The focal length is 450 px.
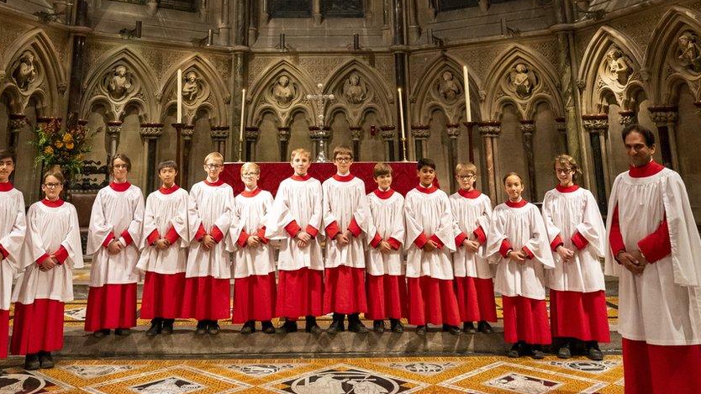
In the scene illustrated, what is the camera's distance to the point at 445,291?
432 centimetres

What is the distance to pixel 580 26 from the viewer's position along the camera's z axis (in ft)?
32.0

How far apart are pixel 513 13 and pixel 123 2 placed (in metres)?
9.26

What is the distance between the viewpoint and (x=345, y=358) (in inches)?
162

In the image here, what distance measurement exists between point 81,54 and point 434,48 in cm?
806

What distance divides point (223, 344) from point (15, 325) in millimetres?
1735

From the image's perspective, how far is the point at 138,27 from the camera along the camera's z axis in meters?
10.0

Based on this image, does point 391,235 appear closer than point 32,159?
Yes

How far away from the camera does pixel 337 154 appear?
4.55 m

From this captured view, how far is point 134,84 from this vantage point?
1028 cm

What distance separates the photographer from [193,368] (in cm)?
381

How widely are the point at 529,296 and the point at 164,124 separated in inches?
368

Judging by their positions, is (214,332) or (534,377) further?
(214,332)

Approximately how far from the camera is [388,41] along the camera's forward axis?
11333 millimetres

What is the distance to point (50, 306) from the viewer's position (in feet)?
12.3

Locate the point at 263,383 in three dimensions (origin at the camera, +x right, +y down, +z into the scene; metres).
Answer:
(-0.68, 1.45, 3.44)

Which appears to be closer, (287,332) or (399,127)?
(287,332)

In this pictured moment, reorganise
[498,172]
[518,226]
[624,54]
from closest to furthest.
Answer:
[518,226] → [624,54] → [498,172]

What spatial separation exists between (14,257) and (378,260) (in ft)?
10.3

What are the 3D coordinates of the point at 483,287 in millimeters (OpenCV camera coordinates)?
(1297, 886, 4406)

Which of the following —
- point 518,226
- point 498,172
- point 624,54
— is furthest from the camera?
point 498,172

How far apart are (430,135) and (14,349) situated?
9.54 metres

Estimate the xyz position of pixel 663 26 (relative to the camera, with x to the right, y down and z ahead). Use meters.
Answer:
(5.85, -3.19, 8.58)
